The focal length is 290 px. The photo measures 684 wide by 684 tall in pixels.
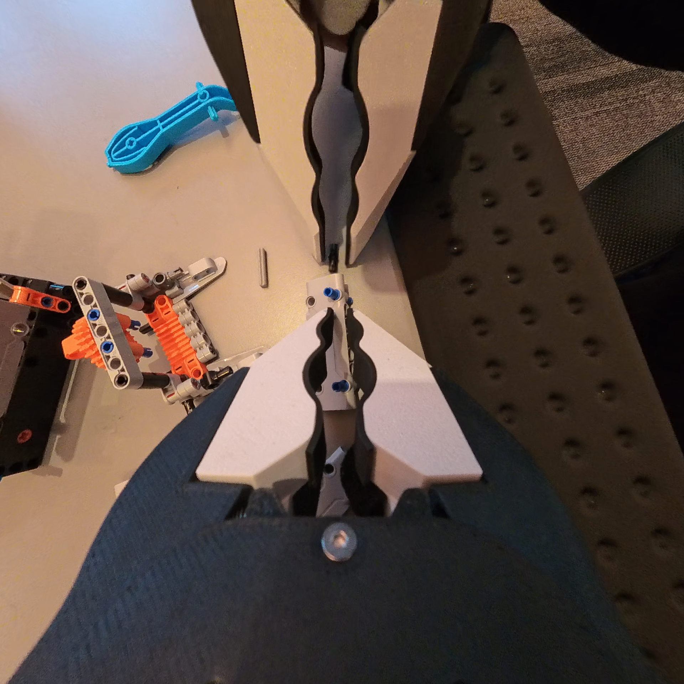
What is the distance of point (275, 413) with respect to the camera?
0.078 meters

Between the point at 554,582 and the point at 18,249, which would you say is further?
the point at 18,249

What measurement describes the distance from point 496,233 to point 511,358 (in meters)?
0.065

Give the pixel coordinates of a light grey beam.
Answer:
(335, 346)

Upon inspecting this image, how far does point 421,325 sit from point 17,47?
0.347m

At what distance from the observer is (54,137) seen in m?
0.195

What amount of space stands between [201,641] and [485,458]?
0.061m

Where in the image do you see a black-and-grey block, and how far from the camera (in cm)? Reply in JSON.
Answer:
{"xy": [22, 389], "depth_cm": 15.0}

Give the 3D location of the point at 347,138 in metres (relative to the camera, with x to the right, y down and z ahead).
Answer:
(0.003, -0.129, 0.181)

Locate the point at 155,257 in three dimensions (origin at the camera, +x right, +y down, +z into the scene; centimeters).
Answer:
(-11.7, -5.3, 17.9)

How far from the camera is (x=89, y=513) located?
16.0 centimetres

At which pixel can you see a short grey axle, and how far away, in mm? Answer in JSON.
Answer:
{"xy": [263, 267], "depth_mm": 169}

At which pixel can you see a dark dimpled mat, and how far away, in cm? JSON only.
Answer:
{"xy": [536, 333], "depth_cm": 14.0}

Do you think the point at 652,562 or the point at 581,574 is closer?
the point at 581,574

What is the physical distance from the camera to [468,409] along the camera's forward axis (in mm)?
79

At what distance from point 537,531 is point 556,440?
0.102 metres

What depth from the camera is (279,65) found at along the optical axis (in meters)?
0.100

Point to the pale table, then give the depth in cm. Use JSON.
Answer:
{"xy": [111, 207], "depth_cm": 18.5}

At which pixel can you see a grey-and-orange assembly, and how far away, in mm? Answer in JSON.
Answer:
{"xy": [148, 333], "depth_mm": 173}

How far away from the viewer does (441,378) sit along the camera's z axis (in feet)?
0.297

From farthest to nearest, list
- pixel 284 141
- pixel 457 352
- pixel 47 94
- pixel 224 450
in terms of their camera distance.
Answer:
pixel 47 94 > pixel 457 352 > pixel 284 141 > pixel 224 450

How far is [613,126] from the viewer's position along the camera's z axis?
0.930 m

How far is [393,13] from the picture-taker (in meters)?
0.090
